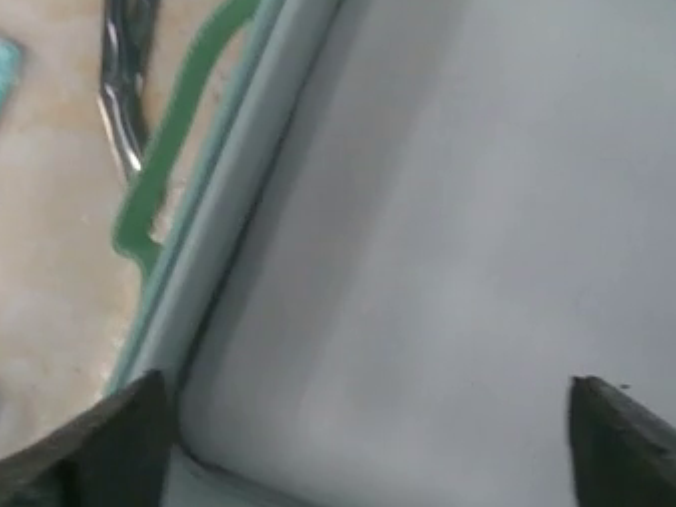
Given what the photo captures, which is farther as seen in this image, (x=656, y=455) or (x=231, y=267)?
(x=231, y=267)

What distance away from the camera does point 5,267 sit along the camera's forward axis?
13.04 inches

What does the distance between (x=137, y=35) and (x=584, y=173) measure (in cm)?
17.4

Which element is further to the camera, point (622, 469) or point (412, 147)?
point (412, 147)

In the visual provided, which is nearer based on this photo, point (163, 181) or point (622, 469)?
point (622, 469)

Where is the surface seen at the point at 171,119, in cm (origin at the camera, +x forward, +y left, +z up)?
(32.6, 6.1, 4.9)

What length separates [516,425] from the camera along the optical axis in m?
0.329

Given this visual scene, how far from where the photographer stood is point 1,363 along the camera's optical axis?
1.093 ft

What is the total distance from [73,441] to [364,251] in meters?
0.220

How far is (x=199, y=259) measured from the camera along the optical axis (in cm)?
26.1

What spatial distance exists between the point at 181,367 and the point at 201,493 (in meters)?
0.046

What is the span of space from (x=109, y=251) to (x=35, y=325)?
1.56 inches

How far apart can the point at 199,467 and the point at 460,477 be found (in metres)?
0.099

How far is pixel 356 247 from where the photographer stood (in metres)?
0.324

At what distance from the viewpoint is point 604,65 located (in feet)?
1.043

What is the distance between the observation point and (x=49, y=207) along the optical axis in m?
0.330

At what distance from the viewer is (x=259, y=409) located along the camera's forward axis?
325 mm

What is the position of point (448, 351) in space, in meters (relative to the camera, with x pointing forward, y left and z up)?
(0.325, -0.042, -0.037)

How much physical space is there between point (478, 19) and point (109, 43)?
5.34 inches

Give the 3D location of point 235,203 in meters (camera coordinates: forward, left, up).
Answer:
(0.287, 0.033, 0.016)

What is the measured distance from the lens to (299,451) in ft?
1.073
